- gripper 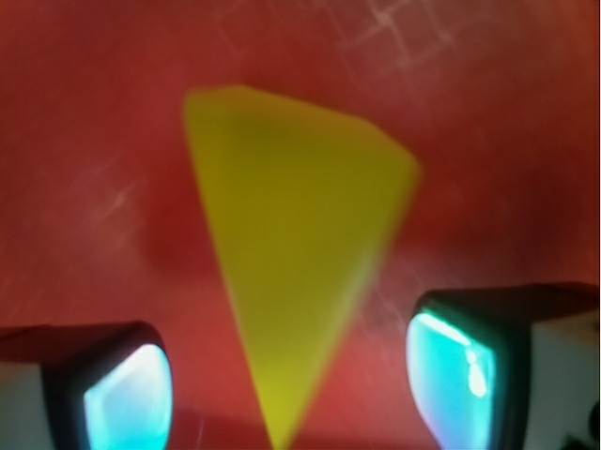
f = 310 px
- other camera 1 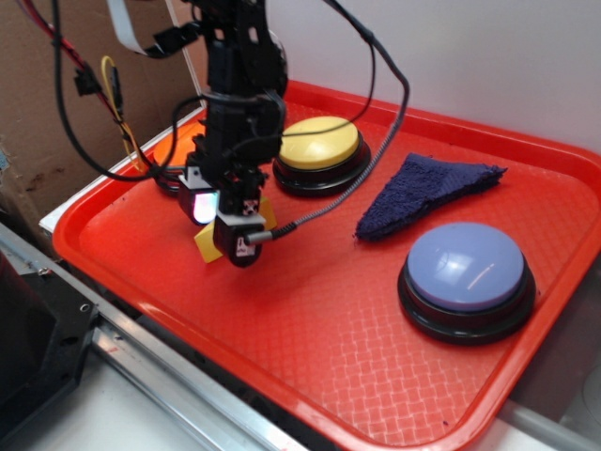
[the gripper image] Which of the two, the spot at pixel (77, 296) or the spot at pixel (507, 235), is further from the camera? the spot at pixel (77, 296)
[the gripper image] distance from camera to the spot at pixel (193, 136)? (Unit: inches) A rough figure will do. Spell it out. three inches
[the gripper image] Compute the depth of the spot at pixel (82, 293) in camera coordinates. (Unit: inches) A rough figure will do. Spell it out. three inches
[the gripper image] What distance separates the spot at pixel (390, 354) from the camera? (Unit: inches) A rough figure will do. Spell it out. three inches
